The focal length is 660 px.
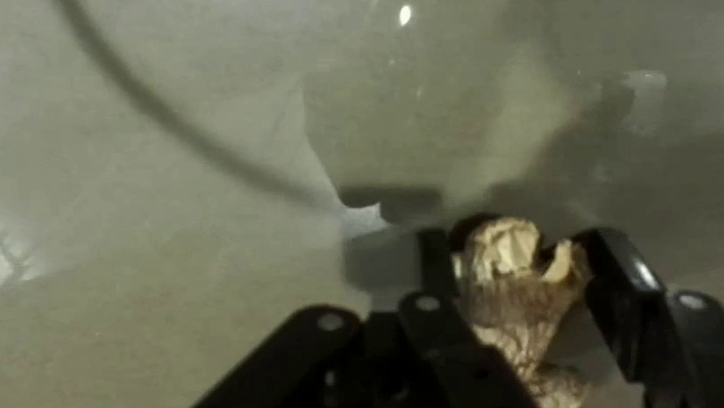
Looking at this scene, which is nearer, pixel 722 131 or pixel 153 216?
pixel 722 131

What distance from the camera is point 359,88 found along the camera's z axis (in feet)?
0.506

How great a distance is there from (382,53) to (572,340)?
0.093 metres

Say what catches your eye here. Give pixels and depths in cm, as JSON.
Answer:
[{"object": "brown-tan papery garlic clove", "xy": [518, 306], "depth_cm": 16.0}]

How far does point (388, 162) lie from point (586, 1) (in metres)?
0.058

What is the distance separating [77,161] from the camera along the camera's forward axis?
168 mm

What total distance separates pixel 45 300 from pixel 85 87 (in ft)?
0.212

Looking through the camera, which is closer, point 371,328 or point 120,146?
point 371,328

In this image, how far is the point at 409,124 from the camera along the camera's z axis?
157 millimetres

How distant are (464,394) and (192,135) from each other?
3.93 inches

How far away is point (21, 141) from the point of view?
0.166m

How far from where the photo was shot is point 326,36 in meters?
0.150

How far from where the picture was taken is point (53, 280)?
0.604 ft

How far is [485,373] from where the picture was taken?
9.6cm

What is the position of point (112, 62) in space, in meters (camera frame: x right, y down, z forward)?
(-0.057, -0.033, 0.156)

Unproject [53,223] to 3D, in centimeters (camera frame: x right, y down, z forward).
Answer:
(-8.0, 0.5, 17.6)

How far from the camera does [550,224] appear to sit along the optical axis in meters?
0.165

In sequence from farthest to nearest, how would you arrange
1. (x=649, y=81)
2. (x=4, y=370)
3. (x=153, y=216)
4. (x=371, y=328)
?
(x=4, y=370)
(x=153, y=216)
(x=649, y=81)
(x=371, y=328)
